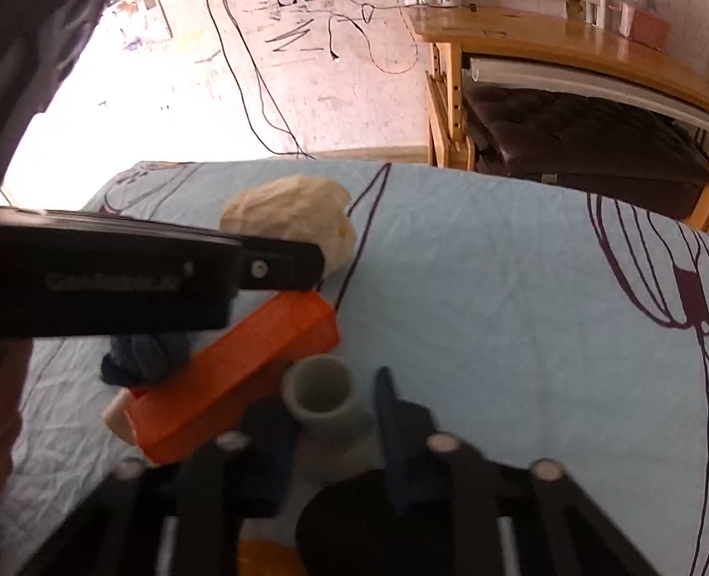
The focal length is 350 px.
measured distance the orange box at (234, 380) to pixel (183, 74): 1.645 m
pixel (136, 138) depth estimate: 1.476 m
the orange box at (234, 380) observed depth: 0.115 m
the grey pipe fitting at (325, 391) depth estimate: 0.112 m
